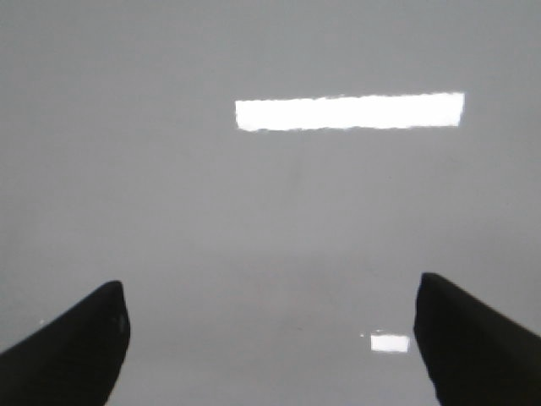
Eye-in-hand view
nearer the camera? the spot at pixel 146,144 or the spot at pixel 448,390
The spot at pixel 448,390.
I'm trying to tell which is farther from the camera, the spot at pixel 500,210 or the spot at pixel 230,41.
The spot at pixel 230,41.
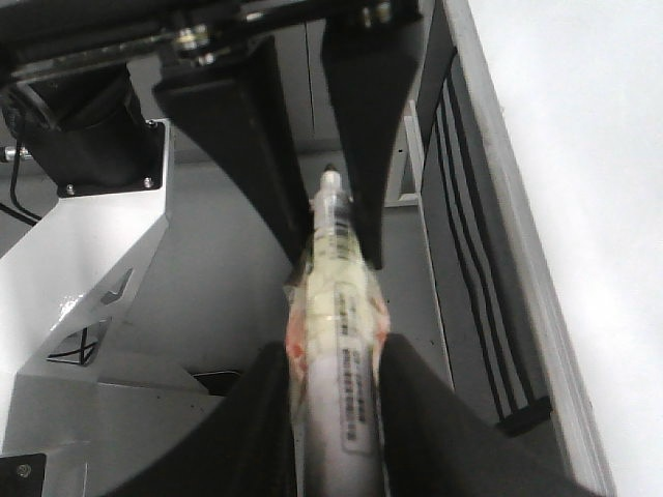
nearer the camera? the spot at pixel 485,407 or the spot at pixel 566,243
The spot at pixel 566,243.
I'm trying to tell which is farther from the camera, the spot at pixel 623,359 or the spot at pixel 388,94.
The spot at pixel 623,359.
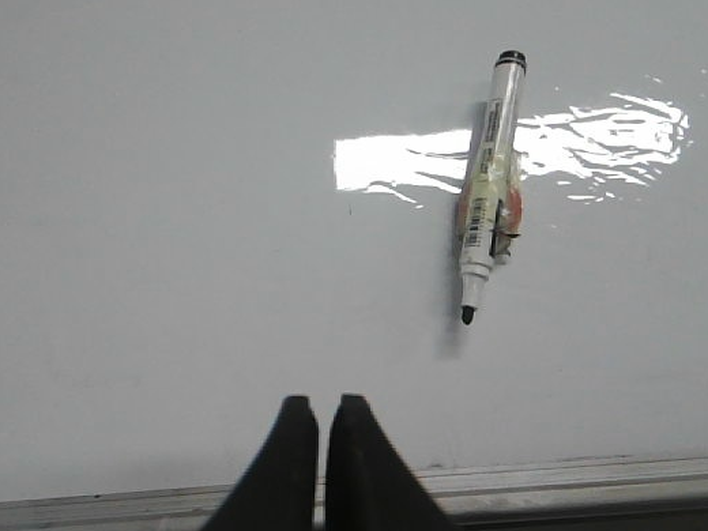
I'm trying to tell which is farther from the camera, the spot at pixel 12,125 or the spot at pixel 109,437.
The spot at pixel 12,125.
